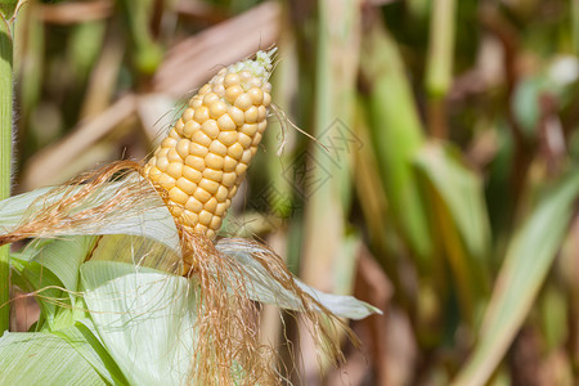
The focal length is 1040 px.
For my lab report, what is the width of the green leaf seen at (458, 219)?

Roughly 6 cm.

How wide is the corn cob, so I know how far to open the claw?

Somewhere near 5 cm.

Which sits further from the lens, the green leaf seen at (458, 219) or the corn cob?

The green leaf is further away.

